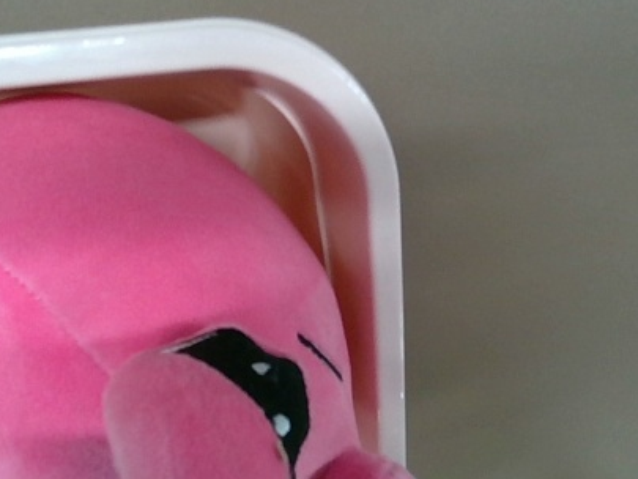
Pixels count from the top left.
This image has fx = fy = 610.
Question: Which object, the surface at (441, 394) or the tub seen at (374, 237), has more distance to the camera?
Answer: The surface at (441, 394)

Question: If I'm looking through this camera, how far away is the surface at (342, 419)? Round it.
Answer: Approximately 0.18 m

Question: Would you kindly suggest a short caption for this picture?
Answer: Pink plush in a pale container

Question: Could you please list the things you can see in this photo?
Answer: There is a pink plush toy inside a white or pale pink plastic container, resting on a plain grey-brown surface.

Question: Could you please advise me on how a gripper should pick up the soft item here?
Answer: Grip its soft body gently but firmly, and lift it straight up so it clears the rim.

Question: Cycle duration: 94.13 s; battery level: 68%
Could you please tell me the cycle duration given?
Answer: The cycle duration is 94.13 s.

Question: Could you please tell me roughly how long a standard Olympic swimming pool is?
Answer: A standard Olympic swimming pool is 50 metres long.

